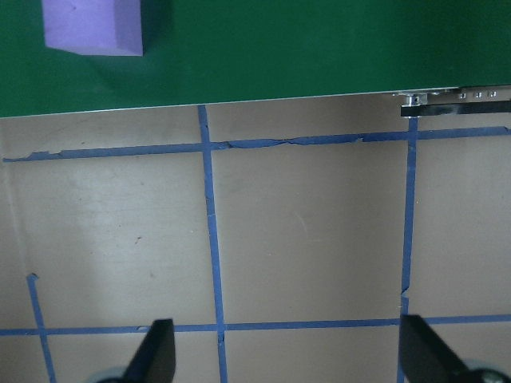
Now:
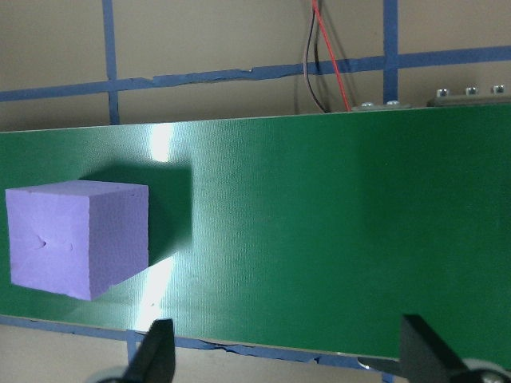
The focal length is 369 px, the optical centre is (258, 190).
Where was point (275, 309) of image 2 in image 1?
[359, 67]
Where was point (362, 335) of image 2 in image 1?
[419, 77]
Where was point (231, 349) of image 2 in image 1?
[294, 143]
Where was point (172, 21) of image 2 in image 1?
out of view
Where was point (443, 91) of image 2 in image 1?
out of view
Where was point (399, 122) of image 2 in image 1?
out of view
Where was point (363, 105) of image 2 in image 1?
out of view
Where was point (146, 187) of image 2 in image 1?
out of view
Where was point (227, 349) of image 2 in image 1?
[291, 143]
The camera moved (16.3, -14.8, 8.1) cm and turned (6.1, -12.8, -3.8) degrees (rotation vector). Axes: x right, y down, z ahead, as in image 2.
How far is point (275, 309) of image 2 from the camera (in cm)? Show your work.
Match in image 1: (359, 67)
Lens distortion: small
With the camera's turn undone = (359, 67) rotated by (-6.1, 12.8, 3.8) degrees = (458, 110)
Disparity in y = 110 - 309 = -199 px
Pixels from centre = 110 - 190 = -80 px
Depth = (focal length * move down - pixels from centre * move ahead) / disparity = (369 * (-14.8) - (-80) * 8.1) / (-199) = (-5461.2 - (-648)) / (-199) = -4813.2 / (-199) = 24.2 cm
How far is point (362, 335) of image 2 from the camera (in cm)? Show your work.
Match in image 1: (419, 77)
Lens distortion: small
With the camera's turn undone = (419, 77) rotated by (-6.1, 12.8, 3.8) degrees = (530, 121)
Disparity in y = 121 - 335 = -214 px
Pixels from centre = 121 - 190 = -69 px
Depth = (focal length * move down - pixels from centre * move ahead) / disparity = (369 * (-14.8) - (-69) * 8.1) / (-214) = (-5461.2 - (-558.9)) / (-214) = -4902.3 / (-214) = 22.9 cm
